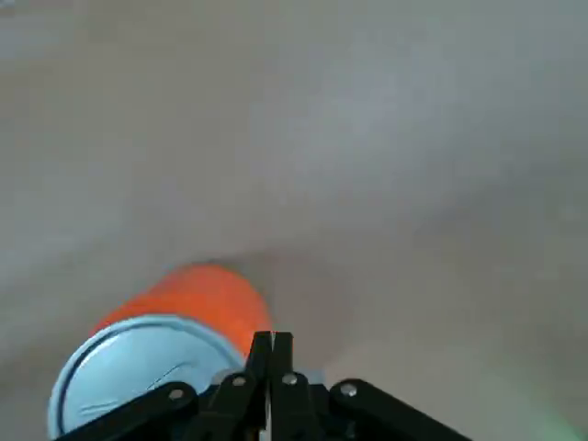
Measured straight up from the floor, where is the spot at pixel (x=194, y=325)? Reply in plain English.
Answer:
Relative to the floor, the height of the spot at pixel (x=194, y=325) is 7.8 inches.
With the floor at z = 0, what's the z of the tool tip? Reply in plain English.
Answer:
To bring its tips level with the floor, the hand must descend 13.5 inches.
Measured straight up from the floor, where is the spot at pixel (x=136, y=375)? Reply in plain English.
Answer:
The spot at pixel (x=136, y=375) is 8.1 inches above the floor.
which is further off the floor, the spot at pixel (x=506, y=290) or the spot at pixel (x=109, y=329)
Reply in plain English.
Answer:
The one that's higher is the spot at pixel (x=109, y=329).
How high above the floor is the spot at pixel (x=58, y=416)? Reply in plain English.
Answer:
Measured up from the floor, the spot at pixel (x=58, y=416) is at 8.1 inches.
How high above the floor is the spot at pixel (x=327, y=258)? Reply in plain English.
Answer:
Measured up from the floor, the spot at pixel (x=327, y=258) is at 0.0 inches.
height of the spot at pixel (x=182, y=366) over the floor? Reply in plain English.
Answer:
Measured up from the floor, the spot at pixel (x=182, y=366) is at 8.0 inches.
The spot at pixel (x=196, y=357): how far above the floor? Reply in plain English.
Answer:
Measured up from the floor, the spot at pixel (x=196, y=357) is at 8.0 inches.
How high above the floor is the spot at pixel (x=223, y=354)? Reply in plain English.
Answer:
Relative to the floor, the height of the spot at pixel (x=223, y=354) is 7.9 inches.
